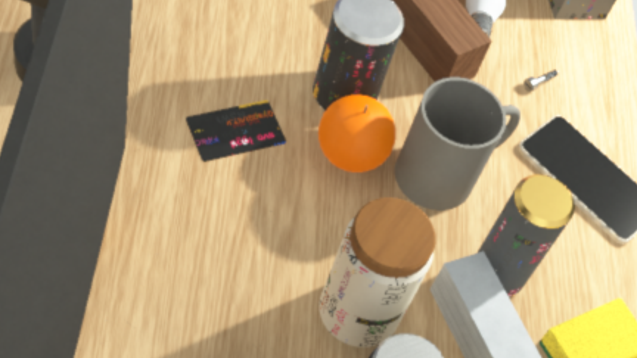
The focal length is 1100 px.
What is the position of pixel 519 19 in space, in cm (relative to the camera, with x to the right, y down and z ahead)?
(22.3, -17.6, 121.4)

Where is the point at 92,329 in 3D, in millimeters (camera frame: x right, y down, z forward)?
(-189, 126, 926)

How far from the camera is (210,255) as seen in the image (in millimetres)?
984

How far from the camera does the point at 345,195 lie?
1045 mm

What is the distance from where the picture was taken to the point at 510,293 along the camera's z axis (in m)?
1.00

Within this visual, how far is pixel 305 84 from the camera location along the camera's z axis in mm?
1111

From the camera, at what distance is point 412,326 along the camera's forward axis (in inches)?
38.58

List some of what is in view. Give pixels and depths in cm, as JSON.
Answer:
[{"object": "block", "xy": [484, 323], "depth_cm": 93.7}]

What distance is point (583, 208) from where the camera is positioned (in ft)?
3.54

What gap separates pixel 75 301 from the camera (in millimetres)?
711

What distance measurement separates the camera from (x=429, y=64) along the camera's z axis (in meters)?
1.14
